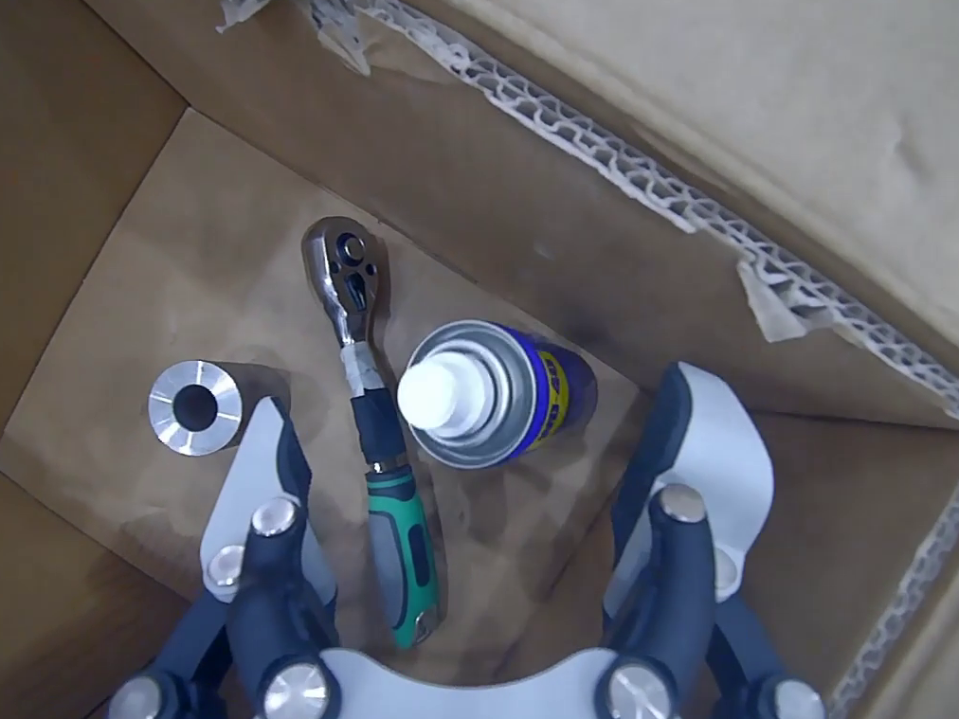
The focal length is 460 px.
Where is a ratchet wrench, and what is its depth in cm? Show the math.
Position in the image: (370, 398)
Opposite edges: (336, 216), (431, 633)
Size in the image = √((431 - 336)² + (633 - 216)²) = 428 px
True size ≈ 18.9 cm
Distance from the camera = focal length · true size / size in the image = 460 · 18.9 / 428 = 20.3 cm
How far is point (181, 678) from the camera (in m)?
0.072
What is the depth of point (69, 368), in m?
0.218
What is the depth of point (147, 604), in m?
0.210
